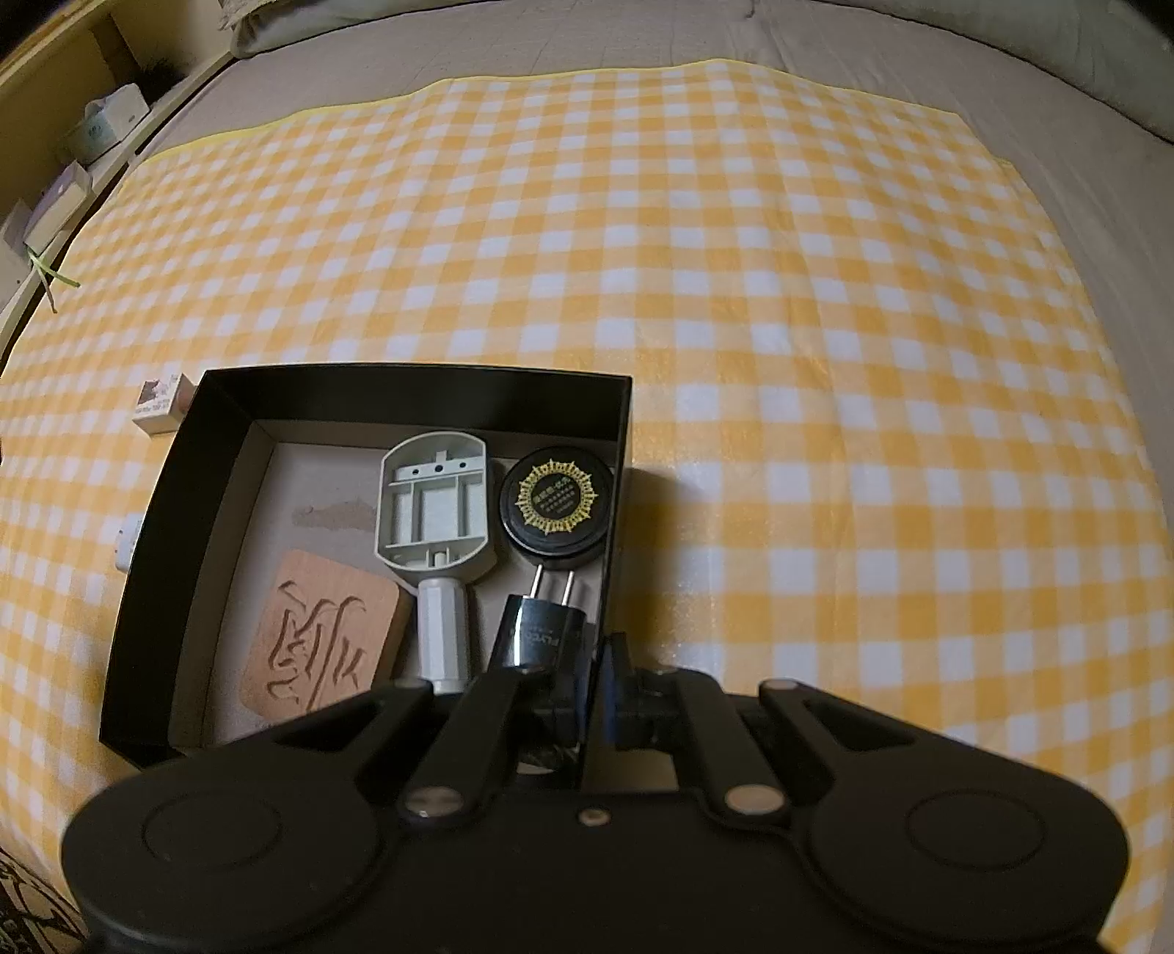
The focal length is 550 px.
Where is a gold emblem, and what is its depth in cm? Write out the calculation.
Position in the image: (580, 478)
Edges: (521, 512), (591, 482)
Apparent size = √((591 - 521)² + (512 - 482)²) = 76 px
Actual size ≈ 3.1 cm
Depth = focal length × actual size / apparent size = 550 × 3.1 / 76 = 22.4 cm
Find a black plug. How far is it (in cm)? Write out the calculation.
Position in the image: (536, 627)
Edges: (503, 611), (580, 633)
Apparent size = √((580 - 503)² + (633 - 611)²) = 80 px
Actual size ≈ 3.1 cm
Depth = focal length × actual size / apparent size = 550 × 3.1 / 80 = 21.3 cm
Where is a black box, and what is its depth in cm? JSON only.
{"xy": [266, 439], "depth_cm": 25.8}
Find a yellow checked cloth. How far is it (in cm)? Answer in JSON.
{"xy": [894, 494], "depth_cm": 23.1}
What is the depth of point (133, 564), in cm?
17.7
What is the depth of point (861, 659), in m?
0.209
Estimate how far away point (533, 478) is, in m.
0.229
